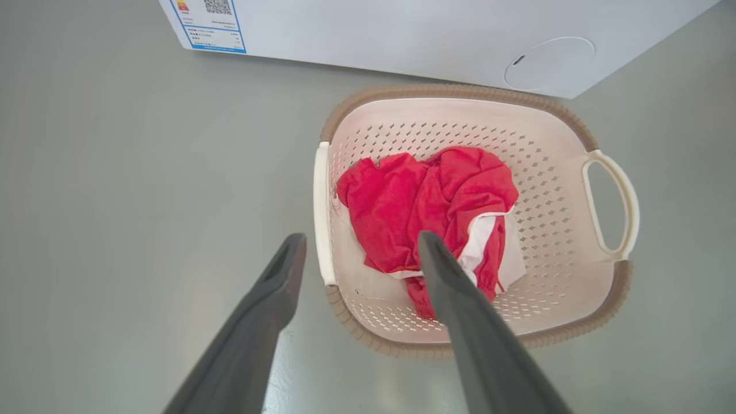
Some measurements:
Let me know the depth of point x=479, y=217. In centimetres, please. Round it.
It's roughly 31 centimetres from the lens.
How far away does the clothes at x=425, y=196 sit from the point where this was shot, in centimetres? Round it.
36 centimetres from the camera.
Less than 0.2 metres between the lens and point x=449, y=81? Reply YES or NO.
NO.
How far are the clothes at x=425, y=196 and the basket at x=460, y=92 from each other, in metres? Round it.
It comes to 0.13 metres.
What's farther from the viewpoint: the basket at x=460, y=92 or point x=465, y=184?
Point x=465, y=184 is farther.
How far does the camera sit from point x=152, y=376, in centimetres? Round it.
Maybe 30 centimetres.
